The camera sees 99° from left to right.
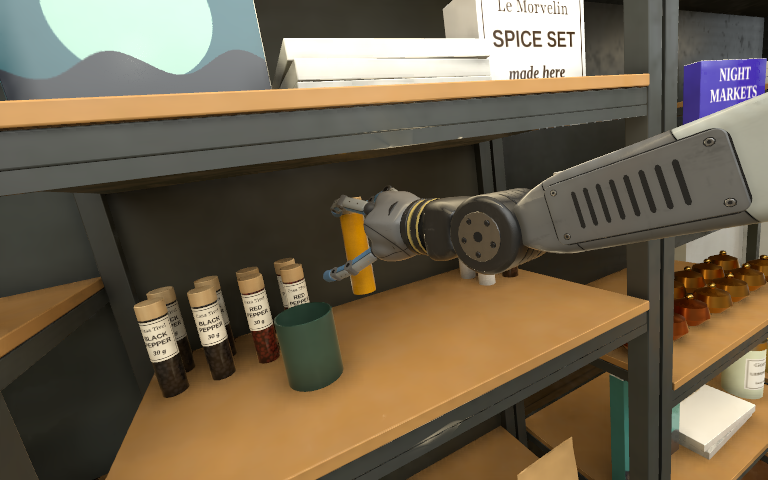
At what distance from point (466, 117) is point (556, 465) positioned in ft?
2.218

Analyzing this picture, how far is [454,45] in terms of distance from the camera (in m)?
0.373

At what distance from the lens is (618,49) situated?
0.961 metres

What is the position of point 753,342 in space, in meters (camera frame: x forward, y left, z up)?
(0.701, -0.790, -0.219)

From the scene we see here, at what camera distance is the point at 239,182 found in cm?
58.6

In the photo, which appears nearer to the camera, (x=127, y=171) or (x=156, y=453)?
(x=127, y=171)

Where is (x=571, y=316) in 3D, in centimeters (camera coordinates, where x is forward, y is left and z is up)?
(49.7, -28.4, -11.6)

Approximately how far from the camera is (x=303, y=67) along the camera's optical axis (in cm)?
30.8

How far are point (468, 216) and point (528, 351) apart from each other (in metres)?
0.264

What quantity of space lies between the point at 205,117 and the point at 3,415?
0.254 meters

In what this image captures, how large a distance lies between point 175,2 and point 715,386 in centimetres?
152.5

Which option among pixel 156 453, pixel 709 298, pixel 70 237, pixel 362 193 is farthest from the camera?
pixel 709 298

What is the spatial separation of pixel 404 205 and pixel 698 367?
66.6 cm

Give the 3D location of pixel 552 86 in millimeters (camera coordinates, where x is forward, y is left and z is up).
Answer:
(374, -192, 175)

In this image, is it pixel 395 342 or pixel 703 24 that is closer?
pixel 395 342

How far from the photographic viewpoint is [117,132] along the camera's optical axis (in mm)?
221

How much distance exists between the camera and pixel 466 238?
26.5 cm

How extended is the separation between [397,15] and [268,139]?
1.880ft

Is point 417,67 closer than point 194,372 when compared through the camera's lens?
Yes

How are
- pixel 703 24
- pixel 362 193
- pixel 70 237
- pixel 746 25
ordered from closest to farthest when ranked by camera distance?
pixel 70 237 → pixel 362 193 → pixel 703 24 → pixel 746 25

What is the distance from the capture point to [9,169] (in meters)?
0.202

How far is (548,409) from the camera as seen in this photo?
100.2 cm

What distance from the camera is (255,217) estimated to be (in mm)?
604
